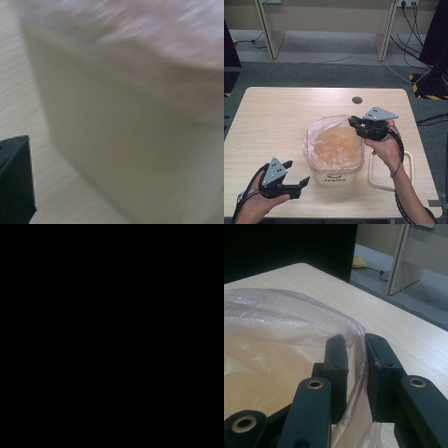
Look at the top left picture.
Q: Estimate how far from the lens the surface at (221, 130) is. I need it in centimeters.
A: 14.1
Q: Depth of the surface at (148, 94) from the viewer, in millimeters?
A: 133
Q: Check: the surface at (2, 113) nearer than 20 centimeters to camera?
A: no
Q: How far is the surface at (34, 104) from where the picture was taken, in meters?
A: 0.305
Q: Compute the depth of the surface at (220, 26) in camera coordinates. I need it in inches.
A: 4.4
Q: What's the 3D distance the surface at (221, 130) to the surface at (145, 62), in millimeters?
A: 47
